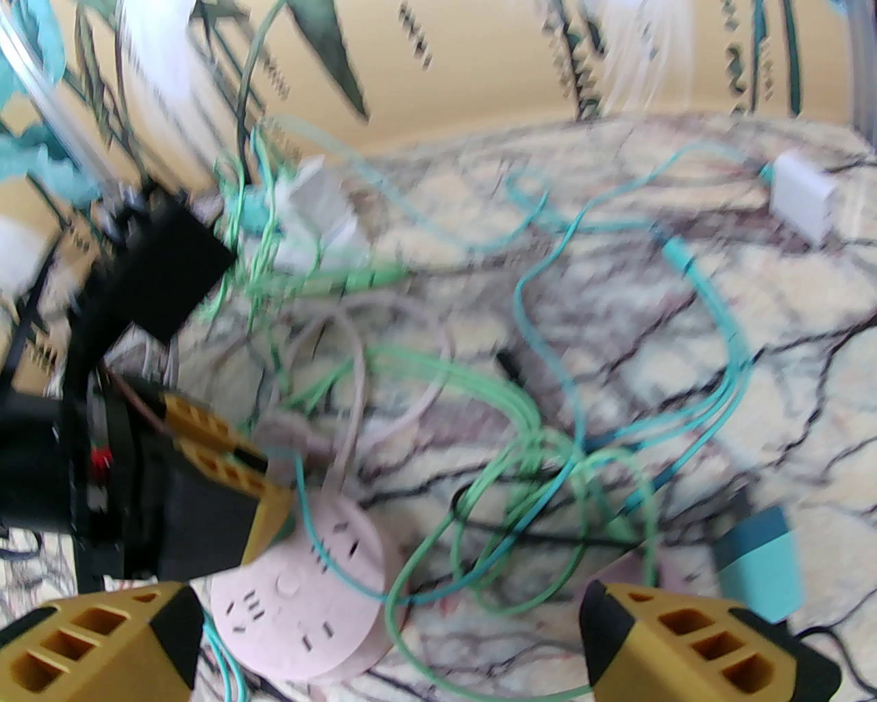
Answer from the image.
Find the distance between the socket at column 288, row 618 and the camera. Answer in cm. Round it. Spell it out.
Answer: Eighteen centimetres
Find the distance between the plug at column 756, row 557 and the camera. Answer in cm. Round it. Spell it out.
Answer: Eleven centimetres
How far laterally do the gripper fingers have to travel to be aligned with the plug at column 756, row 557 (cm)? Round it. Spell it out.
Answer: Right: thirteen centimetres
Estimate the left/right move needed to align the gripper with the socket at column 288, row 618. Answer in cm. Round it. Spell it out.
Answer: Left: five centimetres
